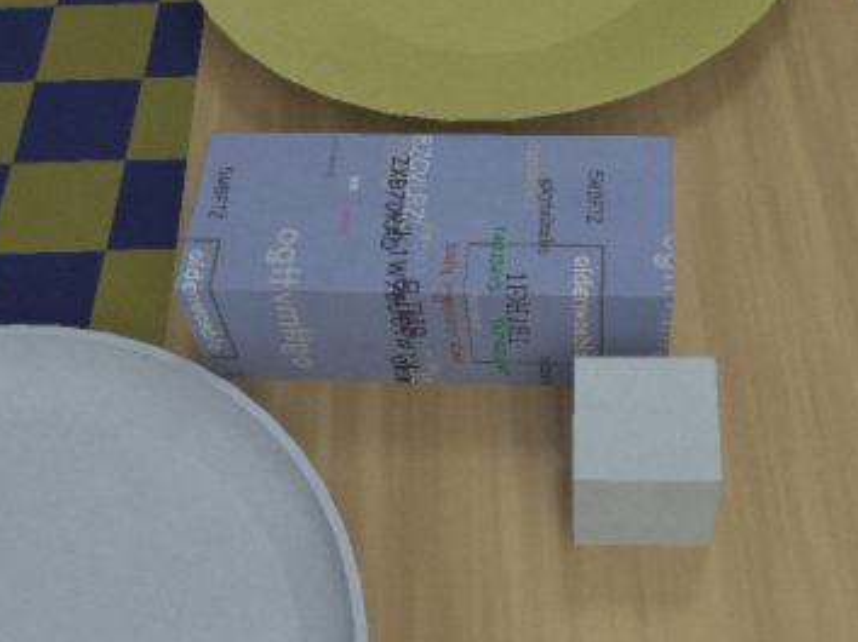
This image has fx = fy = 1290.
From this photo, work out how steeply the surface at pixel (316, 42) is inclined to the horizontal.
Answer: 21°
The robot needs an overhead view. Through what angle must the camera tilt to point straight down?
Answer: 36°
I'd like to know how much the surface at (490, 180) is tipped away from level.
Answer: 0°
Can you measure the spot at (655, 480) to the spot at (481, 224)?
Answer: 8.8 cm
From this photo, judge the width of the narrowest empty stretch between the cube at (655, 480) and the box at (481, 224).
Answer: 1.4 cm
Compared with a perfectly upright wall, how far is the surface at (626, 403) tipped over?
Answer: 90°
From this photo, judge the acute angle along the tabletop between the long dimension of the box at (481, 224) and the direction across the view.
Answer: 5°
